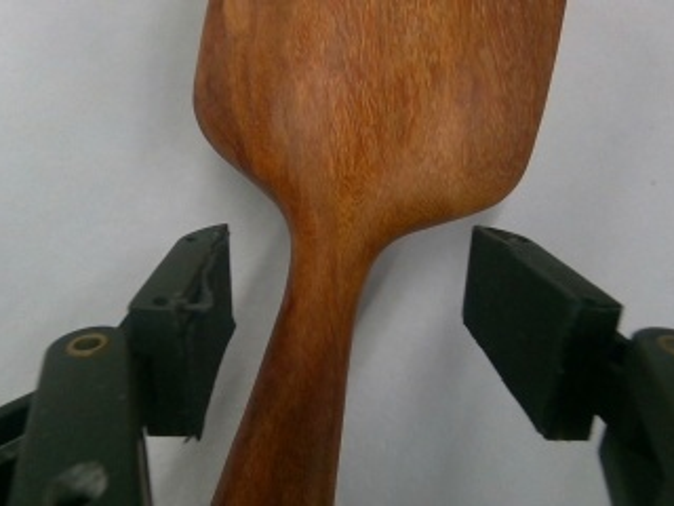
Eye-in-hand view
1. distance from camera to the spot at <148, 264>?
128 mm
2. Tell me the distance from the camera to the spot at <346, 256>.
89 mm
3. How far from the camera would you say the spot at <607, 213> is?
148 mm
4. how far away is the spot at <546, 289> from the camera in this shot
77 mm
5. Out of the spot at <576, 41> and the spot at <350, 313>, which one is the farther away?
The spot at <576, 41>
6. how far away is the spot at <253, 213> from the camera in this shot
134 mm
